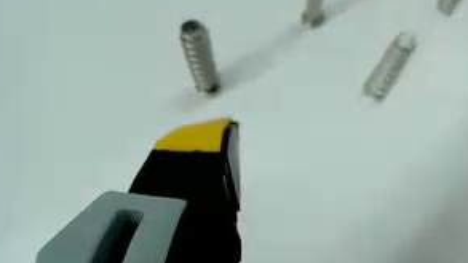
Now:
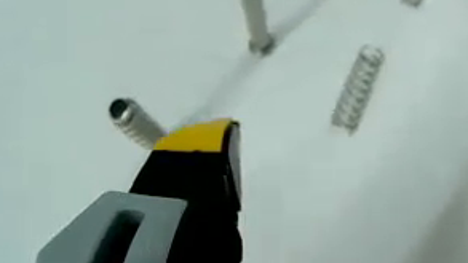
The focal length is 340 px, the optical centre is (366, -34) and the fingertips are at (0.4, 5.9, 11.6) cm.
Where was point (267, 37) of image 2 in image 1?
[319, 12]
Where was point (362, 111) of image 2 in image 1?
[391, 85]
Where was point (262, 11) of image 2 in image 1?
out of view
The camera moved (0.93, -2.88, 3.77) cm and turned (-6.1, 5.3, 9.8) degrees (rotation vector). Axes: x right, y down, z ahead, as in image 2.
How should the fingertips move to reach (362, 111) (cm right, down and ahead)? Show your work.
Same point in image 1: (391, 85)
Lens distortion: large, but it has little effect on this depth
Corrected for the turn = (391, 85) rotated by (6.1, -5.3, -9.8) degrees = (376, 42)
Parallax in y = 42 - 111 = -69 px
Pixels from centre = 42 - (-34) = 76 px
Depth = (focal length * move down - pixels from centre * move ahead) / parallax = (340 * (-2.88) - 76 * 3.77) / (-69) = (-979.2 - 286.52) / (-69) = -1265.72 / (-69) = 18.3 cm
Right of the camera: about -0.3 cm
Down from the camera: about 8.4 cm
From the fingertips = (right, down, depth) - fingertips = (-0.3, 8.4, 18.3) - (0.4, 5.9, 11.6) = (-0.7, 2.5, 6.7) cm
Between the fingers? no
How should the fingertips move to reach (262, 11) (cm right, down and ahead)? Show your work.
Same point in image 1: out of view, so can't triangulate
Depth by eye: about 17.8 cm
Right of the camera: about -5.7 cm
Down from the camera: about 2.5 cm
From the fingertips = (right, down, depth) - fingertips = (-5.7, 2.5, 17.8) - (0.4, 5.9, 11.6) = (-6.1, -3.4, 6.2) cm
Between the fingers? no
